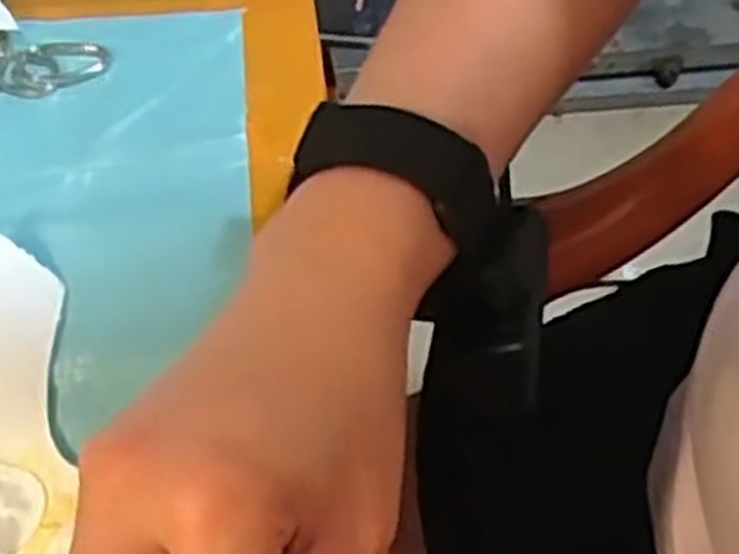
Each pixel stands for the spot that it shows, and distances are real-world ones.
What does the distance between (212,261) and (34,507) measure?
0.099 metres

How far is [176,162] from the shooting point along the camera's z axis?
38.1 cm

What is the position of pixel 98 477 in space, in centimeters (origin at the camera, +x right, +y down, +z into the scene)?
(-6.1, 4.5, 24.0)

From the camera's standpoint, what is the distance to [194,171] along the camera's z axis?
0.381 metres

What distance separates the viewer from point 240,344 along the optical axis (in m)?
0.269

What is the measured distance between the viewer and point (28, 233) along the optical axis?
36.3 centimetres

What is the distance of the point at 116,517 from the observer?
0.770 feet

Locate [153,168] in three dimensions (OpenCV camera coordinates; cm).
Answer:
(-7.8, -3.9, 37.9)

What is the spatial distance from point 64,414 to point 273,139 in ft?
0.410

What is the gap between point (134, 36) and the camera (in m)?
0.421

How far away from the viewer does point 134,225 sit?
36.6cm

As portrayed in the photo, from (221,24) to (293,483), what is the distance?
0.794 feet

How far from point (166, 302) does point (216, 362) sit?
0.092 metres

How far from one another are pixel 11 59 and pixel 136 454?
0.224 meters

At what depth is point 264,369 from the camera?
256mm

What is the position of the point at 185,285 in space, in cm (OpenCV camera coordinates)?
(-6.1, 0.3, 35.3)

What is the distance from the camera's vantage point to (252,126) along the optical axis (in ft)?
1.280

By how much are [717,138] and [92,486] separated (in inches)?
12.79
